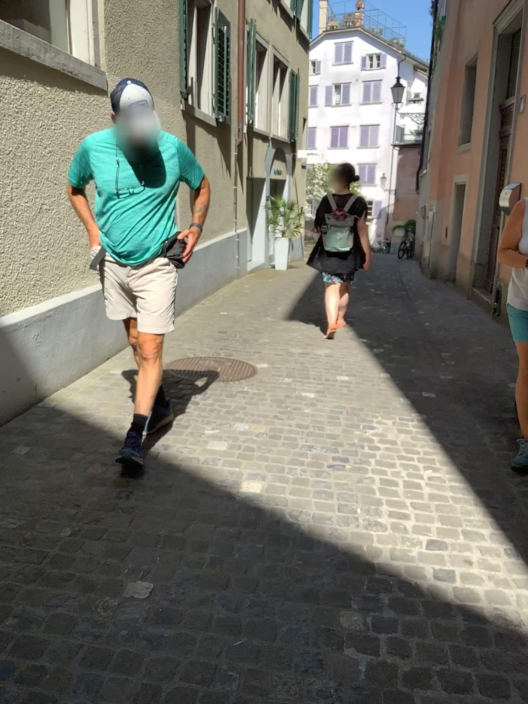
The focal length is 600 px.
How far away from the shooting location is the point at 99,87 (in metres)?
4.26

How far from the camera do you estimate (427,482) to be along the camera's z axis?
290 cm

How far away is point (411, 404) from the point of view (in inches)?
156

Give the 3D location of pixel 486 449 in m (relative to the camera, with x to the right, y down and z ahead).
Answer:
(1.23, 0.54, 3.33)

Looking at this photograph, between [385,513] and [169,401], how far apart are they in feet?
5.38

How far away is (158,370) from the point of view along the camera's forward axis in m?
3.26

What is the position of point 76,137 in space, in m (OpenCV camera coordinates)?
(-1.24, -1.42, 3.97)

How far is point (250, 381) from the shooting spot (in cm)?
425

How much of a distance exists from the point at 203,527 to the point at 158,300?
3.95ft

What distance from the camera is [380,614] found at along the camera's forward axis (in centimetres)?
196

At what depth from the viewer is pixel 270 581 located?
2100mm

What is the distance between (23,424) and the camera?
3.31 meters

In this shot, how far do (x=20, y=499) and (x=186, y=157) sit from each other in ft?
5.71

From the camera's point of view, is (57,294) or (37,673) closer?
(37,673)

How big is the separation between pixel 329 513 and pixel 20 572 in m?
1.23

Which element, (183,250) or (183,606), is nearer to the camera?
(183,606)

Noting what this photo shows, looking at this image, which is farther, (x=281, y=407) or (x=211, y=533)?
(x=281, y=407)

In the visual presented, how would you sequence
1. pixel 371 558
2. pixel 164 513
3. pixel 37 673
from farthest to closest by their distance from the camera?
pixel 164 513
pixel 371 558
pixel 37 673

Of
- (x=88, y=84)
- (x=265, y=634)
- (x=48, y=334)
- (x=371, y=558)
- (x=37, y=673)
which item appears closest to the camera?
(x=37, y=673)

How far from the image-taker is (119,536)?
2310mm

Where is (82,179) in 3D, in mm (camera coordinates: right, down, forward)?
(-888, -842, 2931)

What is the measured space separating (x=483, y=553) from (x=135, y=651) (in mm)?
1361

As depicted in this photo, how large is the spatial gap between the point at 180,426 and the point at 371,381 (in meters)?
1.59
